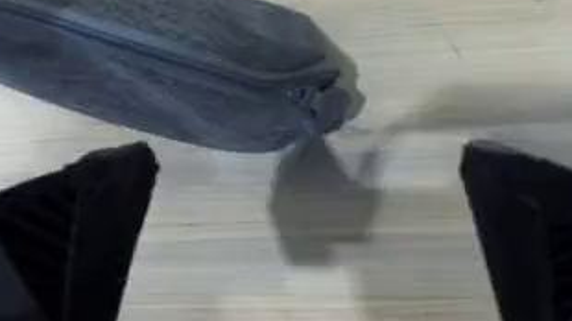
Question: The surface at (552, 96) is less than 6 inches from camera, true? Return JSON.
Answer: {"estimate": false}

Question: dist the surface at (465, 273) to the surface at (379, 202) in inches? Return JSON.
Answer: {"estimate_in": 2.4}

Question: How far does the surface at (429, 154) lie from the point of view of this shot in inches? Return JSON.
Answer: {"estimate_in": 14.7}

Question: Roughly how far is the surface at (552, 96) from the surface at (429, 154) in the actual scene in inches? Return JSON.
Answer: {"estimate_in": 2.9}

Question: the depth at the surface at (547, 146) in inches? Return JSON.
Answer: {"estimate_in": 14.3}

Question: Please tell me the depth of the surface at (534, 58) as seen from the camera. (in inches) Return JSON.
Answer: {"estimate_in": 14.2}

